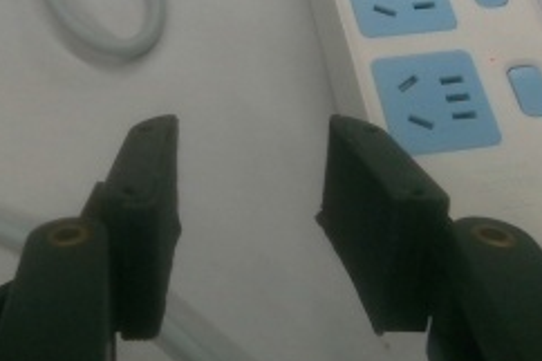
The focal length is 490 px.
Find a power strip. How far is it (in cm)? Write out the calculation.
Position in the image: (449, 70)
Opposite edges: (339, 110), (541, 13)
Size in pixels = sqrt((541 - 339)^2 + (110 - 13)^2) = 224 px
Actual size ≈ 7.6 cm
Depth = focal length * actual size / size in pixels = 490 * 7.6 / 224 = 16.6 cm
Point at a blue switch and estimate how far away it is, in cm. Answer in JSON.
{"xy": [529, 81], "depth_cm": 15.6}
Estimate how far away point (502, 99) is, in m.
0.153
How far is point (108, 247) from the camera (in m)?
0.074
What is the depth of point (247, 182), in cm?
17.3
